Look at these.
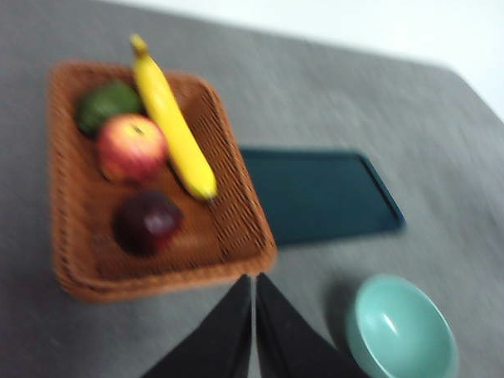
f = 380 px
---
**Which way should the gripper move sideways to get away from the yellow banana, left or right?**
right

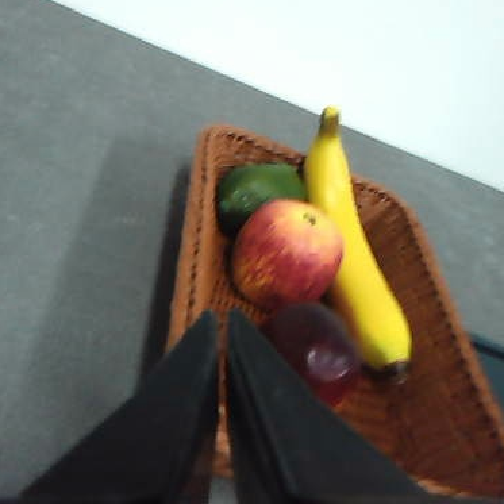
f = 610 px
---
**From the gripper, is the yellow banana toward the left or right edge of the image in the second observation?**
right

